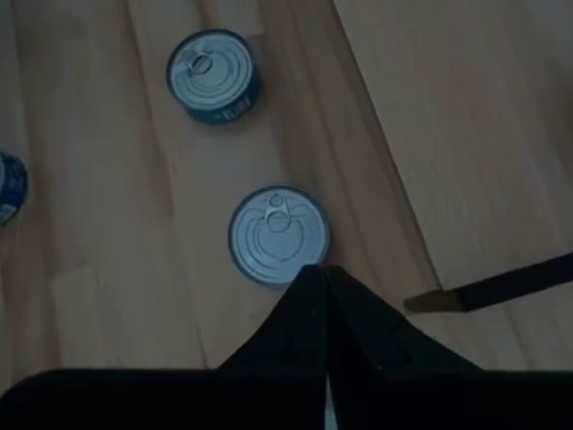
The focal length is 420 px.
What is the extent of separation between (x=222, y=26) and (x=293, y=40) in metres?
0.08

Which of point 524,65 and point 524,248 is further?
point 524,65

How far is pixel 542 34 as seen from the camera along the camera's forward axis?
0.790 feet

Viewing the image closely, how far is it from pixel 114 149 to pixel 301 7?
9.54 inches

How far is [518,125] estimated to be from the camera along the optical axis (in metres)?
0.23

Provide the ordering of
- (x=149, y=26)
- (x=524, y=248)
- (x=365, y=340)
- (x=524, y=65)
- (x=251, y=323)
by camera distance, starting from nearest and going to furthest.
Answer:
(x=365, y=340) → (x=524, y=248) → (x=524, y=65) → (x=251, y=323) → (x=149, y=26)

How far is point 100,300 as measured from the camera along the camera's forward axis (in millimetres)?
388

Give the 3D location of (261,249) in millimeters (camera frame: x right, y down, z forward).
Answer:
(-21, 29, 351)

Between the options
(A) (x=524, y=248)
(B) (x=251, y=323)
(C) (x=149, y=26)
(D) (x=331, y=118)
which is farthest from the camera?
(C) (x=149, y=26)

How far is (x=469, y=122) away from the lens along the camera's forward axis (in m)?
0.23

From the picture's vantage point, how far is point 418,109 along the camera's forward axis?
23.9cm

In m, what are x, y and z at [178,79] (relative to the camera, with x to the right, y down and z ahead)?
(-0.103, -0.129, 0.395)

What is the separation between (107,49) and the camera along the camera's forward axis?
17.64 inches

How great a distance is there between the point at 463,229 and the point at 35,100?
449mm

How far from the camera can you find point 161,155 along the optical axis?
41.3 cm

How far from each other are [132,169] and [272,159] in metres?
0.14

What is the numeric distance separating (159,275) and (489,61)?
31.3cm

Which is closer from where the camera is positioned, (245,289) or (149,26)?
(245,289)

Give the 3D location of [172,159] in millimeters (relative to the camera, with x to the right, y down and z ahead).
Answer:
(-113, -55, 411)

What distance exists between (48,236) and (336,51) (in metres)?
0.34

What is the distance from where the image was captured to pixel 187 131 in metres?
0.42

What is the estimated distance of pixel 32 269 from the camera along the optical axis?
1.322ft

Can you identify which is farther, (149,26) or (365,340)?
(149,26)
